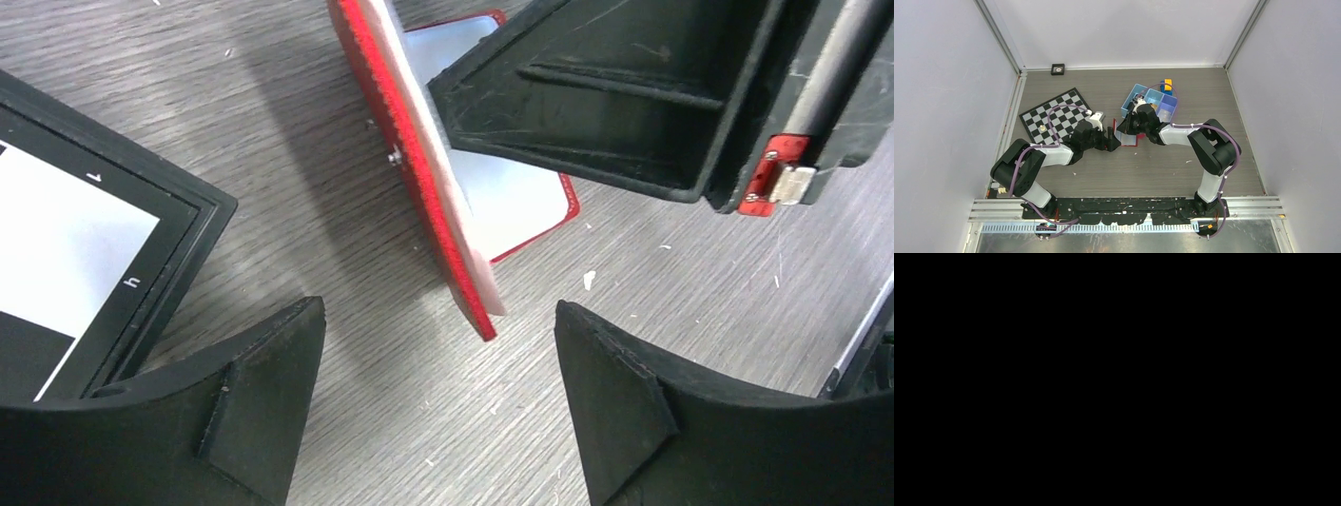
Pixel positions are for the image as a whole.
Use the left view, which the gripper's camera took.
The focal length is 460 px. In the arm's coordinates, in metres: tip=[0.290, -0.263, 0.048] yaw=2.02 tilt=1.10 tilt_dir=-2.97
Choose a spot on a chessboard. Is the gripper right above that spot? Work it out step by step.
Chessboard: at (74, 243)
Spot straight below the gripper: (398, 312)
Gap right in the image ≈ -0.099 m
Gap up in the image ≈ 0.016 m
Image right, in the arm's axes = (cos(yaw), sin(yaw)) = (cos(2.02), sin(2.02)) = (-0.434, 0.901)
Image up, in the arm's axes = (-sin(yaw), cos(yaw)) = (-0.901, -0.434)
Move = gap right × image right + gap up × image up = -0.099 × (-0.434, 0.901) + 0.016 × (-0.901, -0.434) = (0.029, -0.096) m
New position = tip + move = (0.290, -0.263) + (0.029, -0.096) = (0.319, -0.359) m
Length of the move = √(0.029² + (-0.096)²) = 0.100 m
Lined up (within 0.02 m)? 0.100 ≥ 0.02, so no
